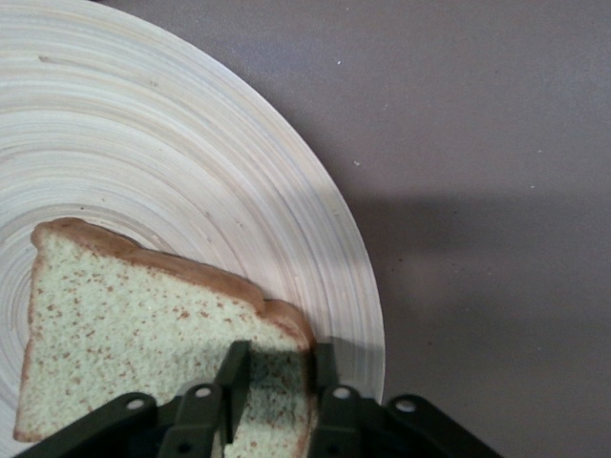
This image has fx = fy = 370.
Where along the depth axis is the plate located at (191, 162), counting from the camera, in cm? I'd estimate 16.0 cm.
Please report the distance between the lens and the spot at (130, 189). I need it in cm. Roughly 17.2 cm.
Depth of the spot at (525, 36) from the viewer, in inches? Estimated at 6.6 in.
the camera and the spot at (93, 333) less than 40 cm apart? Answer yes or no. yes
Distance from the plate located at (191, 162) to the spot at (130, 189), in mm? I'd say 36 mm.
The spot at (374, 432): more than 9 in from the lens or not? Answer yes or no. no
